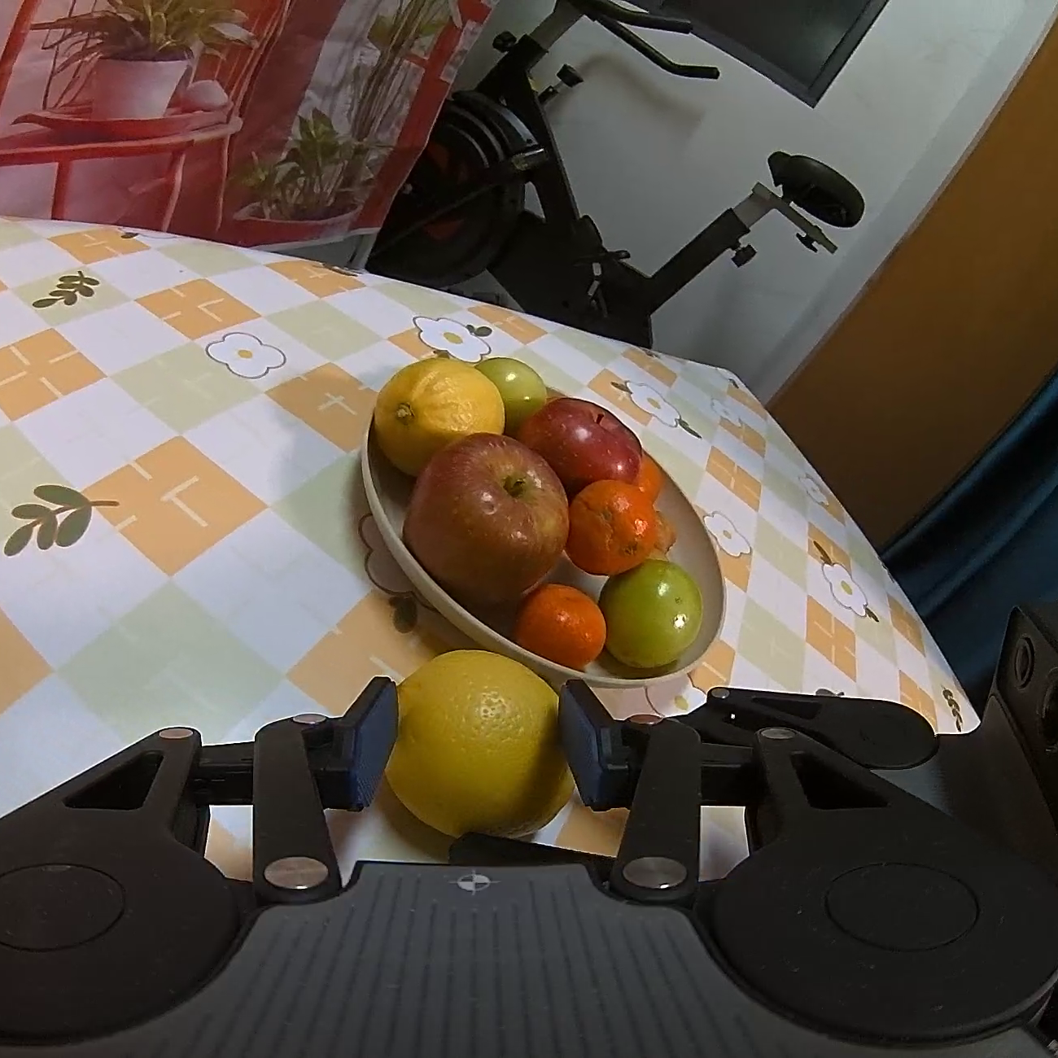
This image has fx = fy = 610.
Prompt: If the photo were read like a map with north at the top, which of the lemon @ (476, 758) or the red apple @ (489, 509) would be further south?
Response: the lemon

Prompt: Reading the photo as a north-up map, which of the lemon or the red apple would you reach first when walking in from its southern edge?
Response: the lemon

